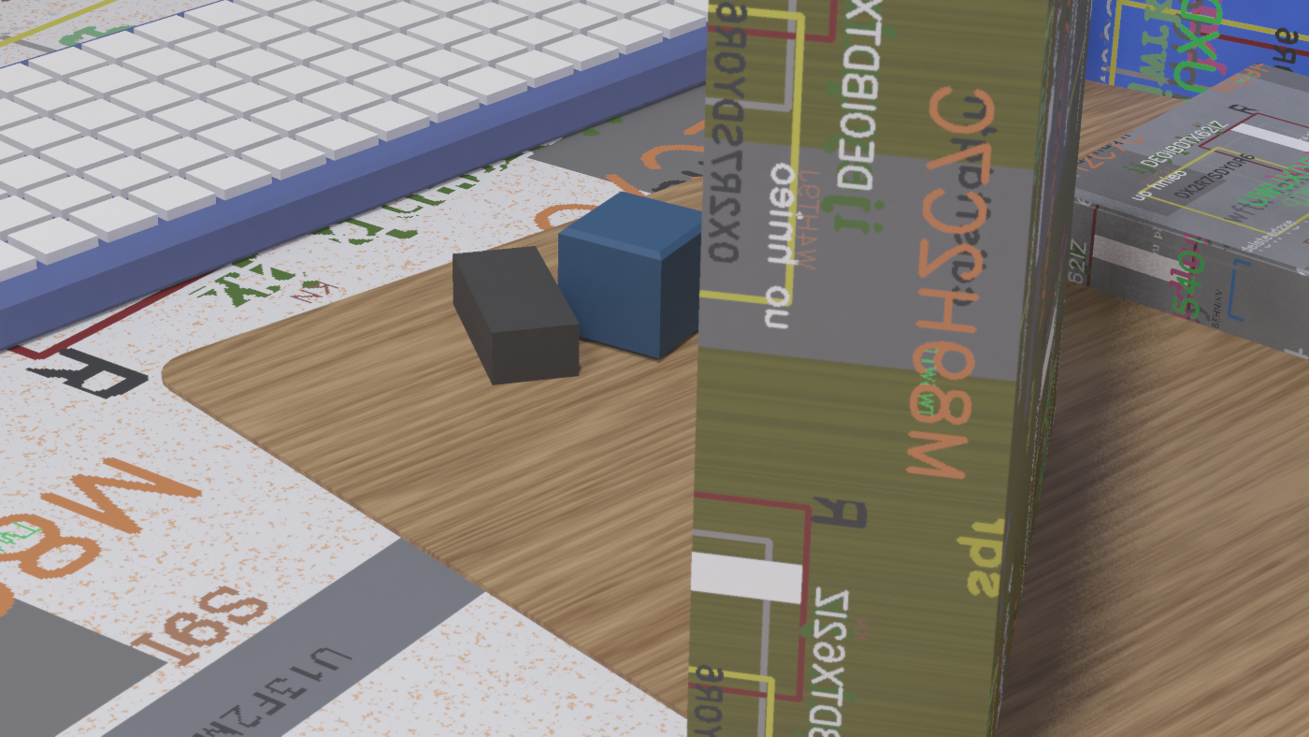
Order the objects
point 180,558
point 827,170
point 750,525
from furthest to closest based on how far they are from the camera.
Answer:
point 180,558 > point 750,525 > point 827,170

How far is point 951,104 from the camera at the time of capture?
0.497 metres

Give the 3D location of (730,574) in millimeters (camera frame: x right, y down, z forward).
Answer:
(14, 38, 547)

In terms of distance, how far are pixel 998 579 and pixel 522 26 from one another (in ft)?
1.289

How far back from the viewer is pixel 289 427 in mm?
693

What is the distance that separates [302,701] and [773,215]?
0.503 ft

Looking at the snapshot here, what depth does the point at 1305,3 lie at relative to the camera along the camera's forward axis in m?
0.857

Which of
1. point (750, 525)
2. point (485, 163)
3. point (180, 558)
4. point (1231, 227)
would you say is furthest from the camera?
point (485, 163)

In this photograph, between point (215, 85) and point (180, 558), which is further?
point (215, 85)

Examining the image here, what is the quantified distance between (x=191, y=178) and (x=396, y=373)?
103 millimetres

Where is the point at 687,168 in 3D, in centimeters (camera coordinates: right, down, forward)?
(0.9, -5.6, 83.8)

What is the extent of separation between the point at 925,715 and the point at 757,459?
6.0 cm

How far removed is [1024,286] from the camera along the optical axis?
50.9cm

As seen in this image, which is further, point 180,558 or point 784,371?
point 180,558

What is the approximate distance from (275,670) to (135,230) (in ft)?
0.624

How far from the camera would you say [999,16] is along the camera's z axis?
0.489 m

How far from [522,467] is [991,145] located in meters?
0.209

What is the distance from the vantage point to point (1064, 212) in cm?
63.5

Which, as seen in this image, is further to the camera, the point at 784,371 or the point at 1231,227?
the point at 1231,227

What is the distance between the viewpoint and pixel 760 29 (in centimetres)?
49.8

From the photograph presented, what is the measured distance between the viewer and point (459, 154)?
82.5cm

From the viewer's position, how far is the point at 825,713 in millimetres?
556

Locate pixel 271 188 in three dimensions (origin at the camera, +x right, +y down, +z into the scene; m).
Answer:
(-0.101, -0.048, 0.785)
